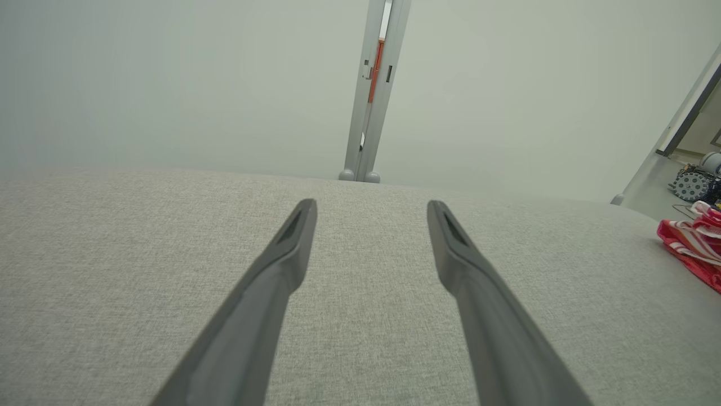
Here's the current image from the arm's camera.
Prompt: Does the gap between the lens and the grey post at <375, 113> exceed 10 inches?
Response: yep

Prompt: i need the depth for pixel <311, 122>
A rough figure will do.
Response: approx. 25 inches

Prompt: Is it pixel <382, 299> or pixel <610, 147> that's farther from the camera?
Response: pixel <610, 147>

Prompt: What depth does the camera see pixel <479, 301> at? A rough figure will do.
Response: approx. 3 inches

Prompt: Going by depth from the camera, is pixel <203, 253> the nearer one relative to pixel <610, 91>?
Response: yep

Prompt: Estimate the camera's range to pixel <559, 164>. A rough figure will do.
Response: approx. 33 inches

Prompt: how far away is pixel <311, 122> from pixel <559, 164>
A rough figure will do.
Response: approx. 30 inches

